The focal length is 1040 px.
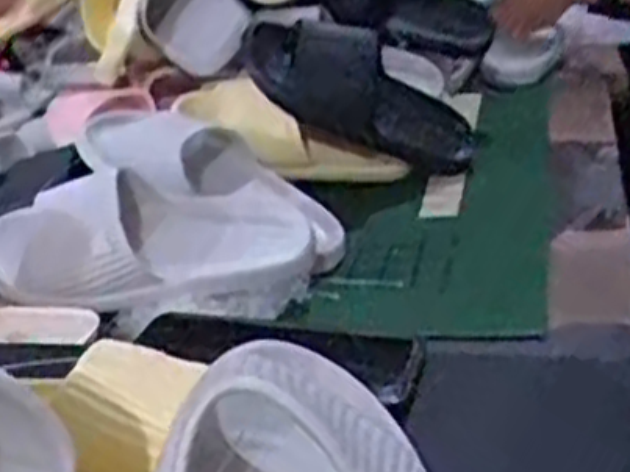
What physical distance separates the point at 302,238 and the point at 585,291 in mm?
330

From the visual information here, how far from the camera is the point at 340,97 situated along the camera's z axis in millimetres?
1204

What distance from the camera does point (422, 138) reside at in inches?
46.74

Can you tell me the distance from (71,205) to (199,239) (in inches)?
5.94

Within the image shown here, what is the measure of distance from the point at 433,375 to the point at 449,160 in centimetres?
64.0

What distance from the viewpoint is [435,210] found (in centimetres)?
110.2

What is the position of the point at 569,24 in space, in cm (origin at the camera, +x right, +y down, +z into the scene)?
(39.3, -32.7, 160.8)

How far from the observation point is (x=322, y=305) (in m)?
0.919

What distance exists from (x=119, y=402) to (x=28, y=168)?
676 millimetres

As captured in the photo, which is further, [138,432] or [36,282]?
[36,282]

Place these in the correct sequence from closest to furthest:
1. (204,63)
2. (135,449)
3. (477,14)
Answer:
(135,449)
(204,63)
(477,14)

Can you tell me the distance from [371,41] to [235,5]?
6.39 inches

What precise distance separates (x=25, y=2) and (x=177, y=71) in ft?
2.681

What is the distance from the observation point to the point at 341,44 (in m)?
1.171

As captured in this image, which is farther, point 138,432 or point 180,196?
point 180,196

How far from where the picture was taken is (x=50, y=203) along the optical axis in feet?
2.891

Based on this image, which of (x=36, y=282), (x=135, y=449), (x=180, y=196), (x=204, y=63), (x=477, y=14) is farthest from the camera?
(x=477, y=14)

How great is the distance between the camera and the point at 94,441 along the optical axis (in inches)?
17.30

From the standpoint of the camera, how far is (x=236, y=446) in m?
0.422

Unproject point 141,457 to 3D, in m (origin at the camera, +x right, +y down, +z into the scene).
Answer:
(-0.074, 0.094, 0.438)

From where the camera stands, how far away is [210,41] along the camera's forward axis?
3.978 feet

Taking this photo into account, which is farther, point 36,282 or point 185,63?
point 185,63

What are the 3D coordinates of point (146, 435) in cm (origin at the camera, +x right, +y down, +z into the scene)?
(-7.2, 8.5, 44.2)
